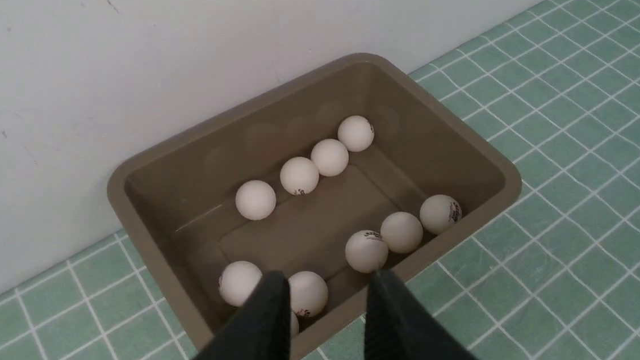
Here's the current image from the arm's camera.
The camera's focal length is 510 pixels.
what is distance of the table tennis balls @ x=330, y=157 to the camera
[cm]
Close to 54 cm.
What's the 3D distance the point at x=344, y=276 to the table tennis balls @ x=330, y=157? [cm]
Around 13 cm, point to point.
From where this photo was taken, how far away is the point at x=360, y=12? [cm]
Its depth is about 52 cm.
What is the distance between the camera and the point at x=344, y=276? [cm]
About 48 cm from the camera.
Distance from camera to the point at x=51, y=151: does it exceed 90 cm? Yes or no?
no
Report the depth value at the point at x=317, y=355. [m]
Estimated at 0.44 m.
